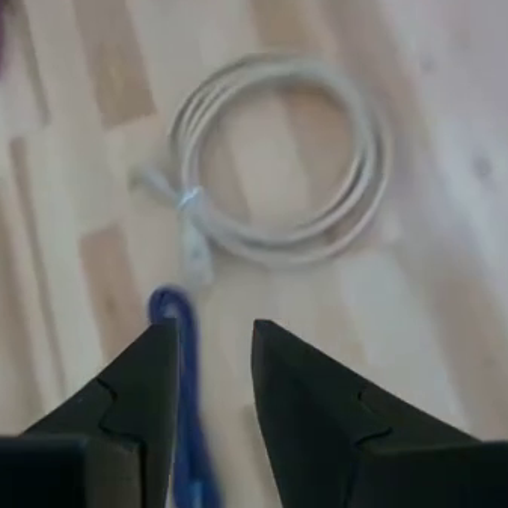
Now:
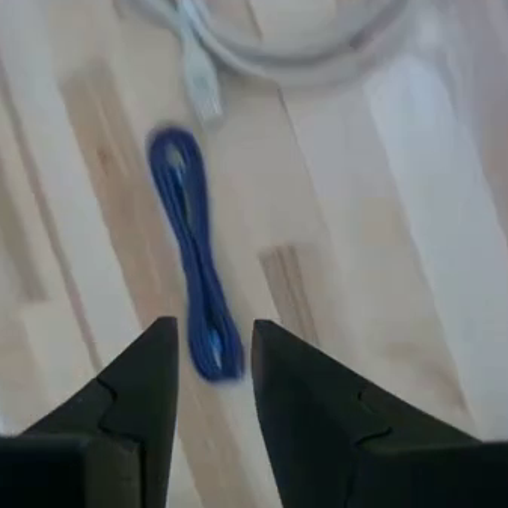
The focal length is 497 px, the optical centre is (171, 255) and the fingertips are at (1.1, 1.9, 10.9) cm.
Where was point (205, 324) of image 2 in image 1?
[188, 475]
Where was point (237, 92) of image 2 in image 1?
[227, 268]
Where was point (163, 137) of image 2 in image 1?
[162, 294]
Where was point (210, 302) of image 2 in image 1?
[194, 455]
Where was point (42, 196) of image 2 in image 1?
[54, 334]
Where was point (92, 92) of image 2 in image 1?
[106, 250]
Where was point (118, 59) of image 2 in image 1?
[130, 229]
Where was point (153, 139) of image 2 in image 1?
[153, 296]
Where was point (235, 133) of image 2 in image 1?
[224, 302]
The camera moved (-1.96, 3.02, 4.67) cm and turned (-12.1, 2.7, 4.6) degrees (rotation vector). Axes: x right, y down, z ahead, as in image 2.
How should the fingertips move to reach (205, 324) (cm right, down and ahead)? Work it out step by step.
In image 1: (188, 475)
Lens distortion: small
Without the rotation = (188, 475) rotated by (12.1, -2.7, -4.6) degrees = (177, 358)
Disparity in y = 358 - 324 = 34 px
Pixels from centre = 358 - 255 = 103 px
Depth = (focal length * move down - pixels from centre * move ahead) / disparity = (497 * 3.02 - 103 * 4.67) / 34 = (1500.94 - 481.01) / 34 = 1019.93 / 34 = 30.0 cm
Right of the camera = (x - centre x) * depth / focal length = (205 - 171) * 30.0 / 497 = 2.1 cm
Down from the camera = (y - centre y) * depth / focal length = (324 - 255) * 30.0 / 497 = 4.2 cm
Offset = (right, down, depth) - fingertips = (2.1, 4.2, 30.0) - (1.1, 1.9, 10.9) = (1.0, 2.3, 19.1) cm
Would closing now pinch that exact spot? no
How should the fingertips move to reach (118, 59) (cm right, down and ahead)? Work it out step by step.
In image 1: (130, 229)
Lens distortion: small
Without the rotation = (130, 229) rotated by (12.1, -2.7, -4.6) degrees = (98, 125)
Disparity in y = 125 - 59 = 66 px
Pixels from centre = 125 - 255 = -130 px
Depth = (focal length * move down - pixels from centre * move ahead) / disparity = (497 * 3.02 - (-130) * 4.67) / 66 = (1500.94 - (-607.1)) / 66 = 2108.04 / 66 = 31.9 cm
Right of the camera = (x - centre x) * depth / focal length = (118 - 171) * 31.9 / 497 = -3.4 cm
Down from the camera = (y - centre y) * depth / focal length = (59 - 255) * 31.9 / 497 = -12.6 cm
Offset = (right, down, depth) - fingertips = (-3.4, -12.6, 31.9) - (1.1, 1.9, 10.9) = (-4.5, -14.5, 21.0) cm
Would closing now pinch that exact spot? no
